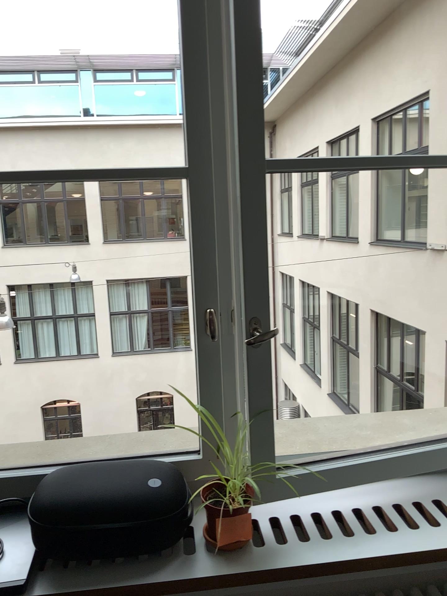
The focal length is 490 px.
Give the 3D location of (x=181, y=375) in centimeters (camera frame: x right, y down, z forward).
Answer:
(-22, 45, 269)

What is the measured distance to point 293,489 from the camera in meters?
1.15

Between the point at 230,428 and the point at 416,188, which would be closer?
the point at 230,428

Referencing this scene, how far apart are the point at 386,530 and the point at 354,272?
82.8 inches

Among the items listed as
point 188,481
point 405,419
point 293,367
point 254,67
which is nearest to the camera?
point 254,67

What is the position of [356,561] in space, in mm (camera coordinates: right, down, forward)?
(276, 557, 1022)

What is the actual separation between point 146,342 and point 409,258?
1.39m

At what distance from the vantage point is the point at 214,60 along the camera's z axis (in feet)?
3.67

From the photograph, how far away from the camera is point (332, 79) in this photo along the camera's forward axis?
317cm

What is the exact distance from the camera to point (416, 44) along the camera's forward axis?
214cm

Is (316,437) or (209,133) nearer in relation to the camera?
(209,133)

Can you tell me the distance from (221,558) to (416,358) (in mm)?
1406

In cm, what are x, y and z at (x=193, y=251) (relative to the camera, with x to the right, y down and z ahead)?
(-7, -9, 115)

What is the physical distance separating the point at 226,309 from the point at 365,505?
0.58 metres

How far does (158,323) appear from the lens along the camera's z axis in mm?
2678

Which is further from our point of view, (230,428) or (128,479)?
(230,428)

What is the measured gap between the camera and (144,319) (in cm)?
265

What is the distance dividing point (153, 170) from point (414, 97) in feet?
4.75

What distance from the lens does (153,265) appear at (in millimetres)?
2359

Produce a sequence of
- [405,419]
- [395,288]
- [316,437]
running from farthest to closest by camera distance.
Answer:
1. [395,288]
2. [405,419]
3. [316,437]

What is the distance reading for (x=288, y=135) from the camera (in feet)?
11.9

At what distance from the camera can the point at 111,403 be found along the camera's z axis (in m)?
2.59

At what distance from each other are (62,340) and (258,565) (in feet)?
9.67
